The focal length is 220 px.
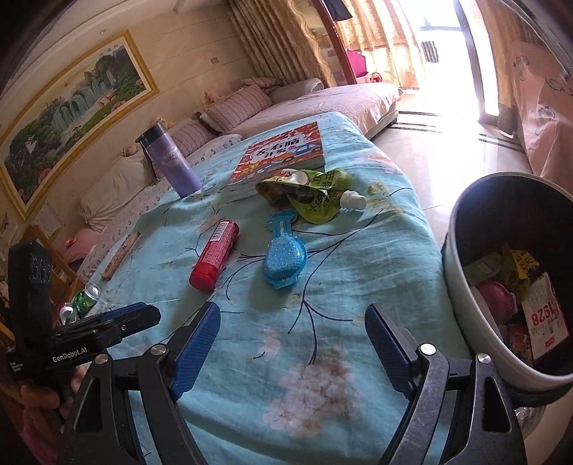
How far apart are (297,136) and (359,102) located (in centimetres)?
111.3

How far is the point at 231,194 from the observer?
34.4 centimetres

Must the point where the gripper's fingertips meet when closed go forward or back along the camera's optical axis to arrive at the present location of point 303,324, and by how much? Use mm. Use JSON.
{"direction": "forward", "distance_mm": 31}

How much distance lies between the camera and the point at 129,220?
4.186ft

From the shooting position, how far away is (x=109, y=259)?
0.478 metres

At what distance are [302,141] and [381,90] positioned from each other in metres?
1.489

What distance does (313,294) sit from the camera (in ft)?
0.577

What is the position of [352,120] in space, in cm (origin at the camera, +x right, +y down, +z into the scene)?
(35.4, -72.7, 109.2)

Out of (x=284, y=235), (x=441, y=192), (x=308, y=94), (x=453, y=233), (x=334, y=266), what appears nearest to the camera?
(x=453, y=233)

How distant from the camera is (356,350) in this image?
0.422 feet

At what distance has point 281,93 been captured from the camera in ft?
6.647

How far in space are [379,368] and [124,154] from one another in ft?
8.065

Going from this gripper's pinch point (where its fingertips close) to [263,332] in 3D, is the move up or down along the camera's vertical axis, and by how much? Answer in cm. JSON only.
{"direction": "down", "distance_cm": 3.4}

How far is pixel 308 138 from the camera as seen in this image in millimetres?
362

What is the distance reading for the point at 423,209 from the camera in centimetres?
84.7

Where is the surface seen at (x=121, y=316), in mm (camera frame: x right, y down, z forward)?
(-137, 57, 132)

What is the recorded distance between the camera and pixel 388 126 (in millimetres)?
1548

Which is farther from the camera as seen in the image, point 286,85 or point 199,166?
point 286,85

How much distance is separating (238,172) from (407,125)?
1.789 metres

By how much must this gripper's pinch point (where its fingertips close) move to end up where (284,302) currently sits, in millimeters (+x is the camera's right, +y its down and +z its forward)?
(-6, 11, 52)

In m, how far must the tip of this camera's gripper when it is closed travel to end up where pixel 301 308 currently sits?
0.045

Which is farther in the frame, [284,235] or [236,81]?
[236,81]

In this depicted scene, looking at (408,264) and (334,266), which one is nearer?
(408,264)

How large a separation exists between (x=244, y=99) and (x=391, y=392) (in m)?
2.454

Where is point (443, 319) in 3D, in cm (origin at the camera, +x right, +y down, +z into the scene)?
(9.5, 4.6, 10.8)

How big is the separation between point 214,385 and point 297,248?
142 mm

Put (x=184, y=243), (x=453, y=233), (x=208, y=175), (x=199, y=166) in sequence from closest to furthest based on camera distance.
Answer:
(x=453, y=233)
(x=184, y=243)
(x=208, y=175)
(x=199, y=166)
